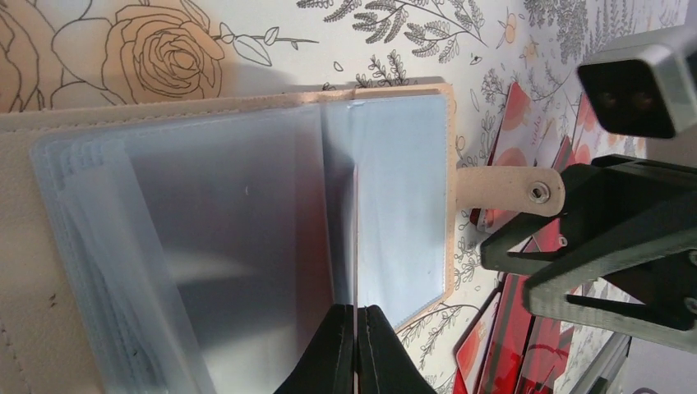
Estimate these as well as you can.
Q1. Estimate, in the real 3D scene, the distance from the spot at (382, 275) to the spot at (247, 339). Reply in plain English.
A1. Straight-line distance, the spot at (382, 275) to the spot at (247, 339): 6.1 cm.

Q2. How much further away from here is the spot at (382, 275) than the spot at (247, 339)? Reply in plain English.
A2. The distance from the camera to the spot at (382, 275) exceeds that to the spot at (247, 339) by 4.2 cm.

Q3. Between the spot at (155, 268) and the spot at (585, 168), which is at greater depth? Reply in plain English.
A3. Between the spot at (155, 268) and the spot at (585, 168), the object deeper in the scene is the spot at (585, 168).

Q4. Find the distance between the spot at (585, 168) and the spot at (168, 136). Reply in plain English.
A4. In the real scene, the spot at (585, 168) and the spot at (168, 136) are separated by 20.2 cm, point to point.

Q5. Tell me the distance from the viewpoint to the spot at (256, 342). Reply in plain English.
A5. The depth at the spot at (256, 342) is 10.8 cm.

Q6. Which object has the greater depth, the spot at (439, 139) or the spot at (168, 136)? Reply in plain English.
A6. Comparing how far the spot at (439, 139) and the spot at (168, 136) are from the camera, the farther is the spot at (439, 139).

